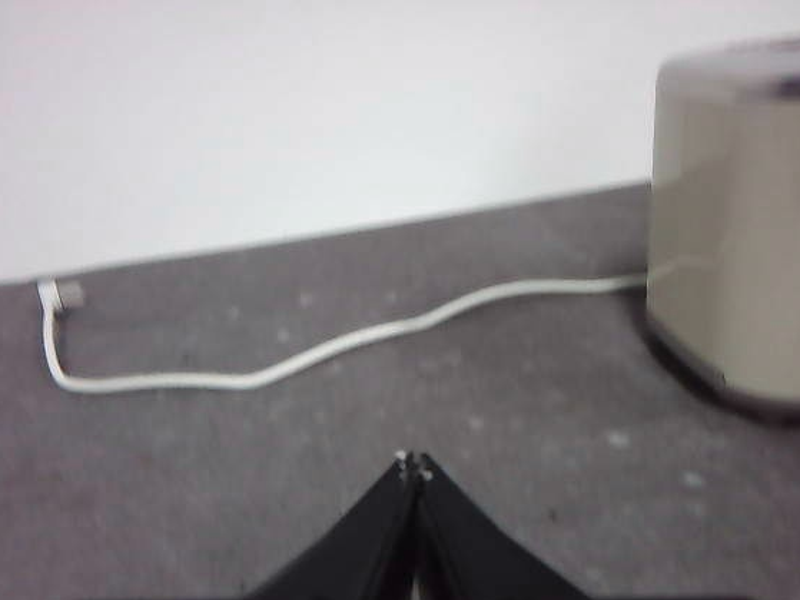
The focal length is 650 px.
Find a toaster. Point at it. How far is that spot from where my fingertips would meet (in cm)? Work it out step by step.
Where the fingertips would meet: pixel (414, 475), depth ≈ 13.3 cm
Toaster: pixel (763, 215), depth ≈ 29.8 cm
Forward = object depth - fingertip depth = 29.8 - 13.3 = 16.5 cm
Right of the fingertips ≈ 15.9 cm
Down from the fingertips ≈ -8.6 cm
Total distance = √(forward² + right² + down²) = √(16.5² + 15.9² + (-8.6)²) = 24.5 cm
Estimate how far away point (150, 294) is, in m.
0.63
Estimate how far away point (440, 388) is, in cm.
41.8
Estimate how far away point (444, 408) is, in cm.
39.7
